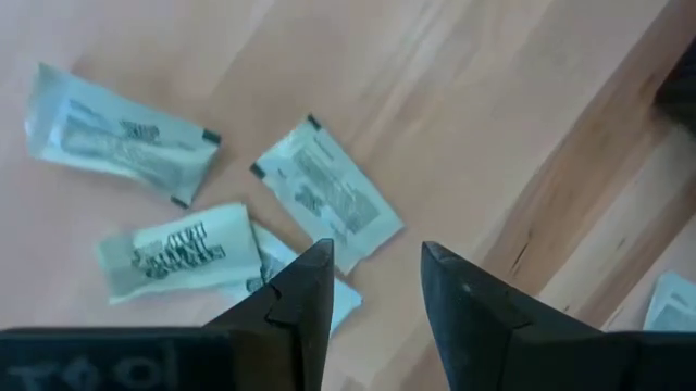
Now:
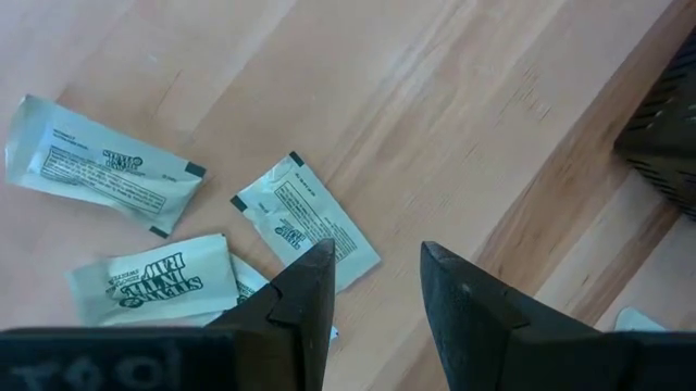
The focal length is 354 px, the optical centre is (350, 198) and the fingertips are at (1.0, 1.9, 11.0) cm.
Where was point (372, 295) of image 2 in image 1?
[395, 263]
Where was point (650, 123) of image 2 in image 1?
out of view
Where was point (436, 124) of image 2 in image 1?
[457, 83]
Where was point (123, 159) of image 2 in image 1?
[139, 128]
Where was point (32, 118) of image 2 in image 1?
[48, 90]
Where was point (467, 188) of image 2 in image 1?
[492, 149]
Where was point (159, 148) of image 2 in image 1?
[174, 116]
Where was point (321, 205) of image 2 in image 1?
[341, 169]
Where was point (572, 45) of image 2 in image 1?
out of view
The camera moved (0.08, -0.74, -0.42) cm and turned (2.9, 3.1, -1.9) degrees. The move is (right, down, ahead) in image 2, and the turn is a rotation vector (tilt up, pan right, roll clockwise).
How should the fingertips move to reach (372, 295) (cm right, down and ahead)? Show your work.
Same point in image 1: (395, 263)
Lens distortion: small
With the camera's turn undone = (395, 263) rotated by (-2.9, -3.1, 1.9) degrees = (374, 282)
Shift in y = 282 − 295 = -13 px
Pixels from centre = 282 − 198 = 84 px
Depth = (focal length × move down − pixels from centre × move ahead) ÷ shift = (354 × (-0.74) − 84 × (-0.42)) ÷ (-13) = (-261.96 − (-35.28)) ÷ (-13) = -226.68 ÷ (-13) = 17.4 cm
Right of the camera = (x − centre x) × depth ÷ focal length = (372 − 350) × 17.4 ÷ 354 = 1.1 cm
Down from the camera = (y − centre y) × depth ÷ focal length = (295 − 198) × 17.4 ÷ 354 = 4.8 cm
From the fingertips = (right, down, depth) − fingertips = (1.1, 4.8, 17.4) − (1.0, 1.9, 11.0) = (0.1, 2.9, 6.4) cm
Is that point where the fingertips would close? no
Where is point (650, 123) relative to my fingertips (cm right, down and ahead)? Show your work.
Same point in image 1: out of view, so can't triangulate
Estimated depth ≈ 16.1 cm
Right of the camera ≈ 13.9 cm
Down from the camera ≈ -3.5 cm
From the fingertips = (right, down, depth) − fingertips = (13.9, -3.5, 16.1) − (1.0, 1.9, 11.0) = (12.9, -5.4, 5.1) cm
Is that point where the fingertips would close? no
